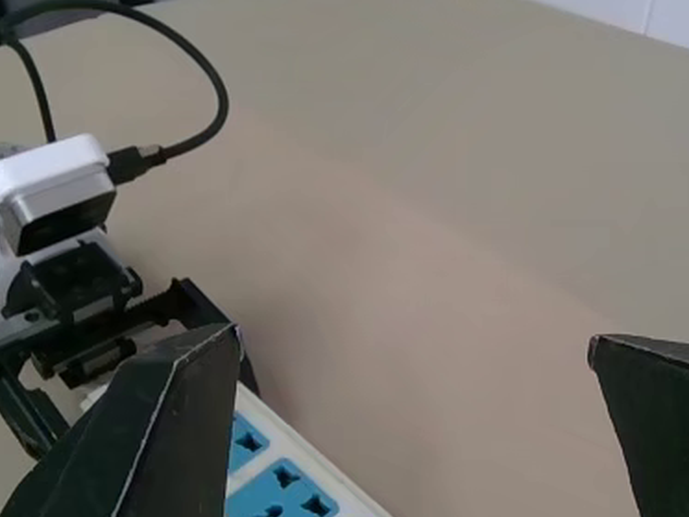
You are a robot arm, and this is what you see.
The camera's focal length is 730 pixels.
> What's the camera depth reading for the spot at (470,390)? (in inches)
13.8 inches.
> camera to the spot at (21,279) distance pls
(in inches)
12.4 inches.
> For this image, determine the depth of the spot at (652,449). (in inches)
3.4 inches.
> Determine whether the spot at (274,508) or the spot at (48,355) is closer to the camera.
The spot at (274,508).
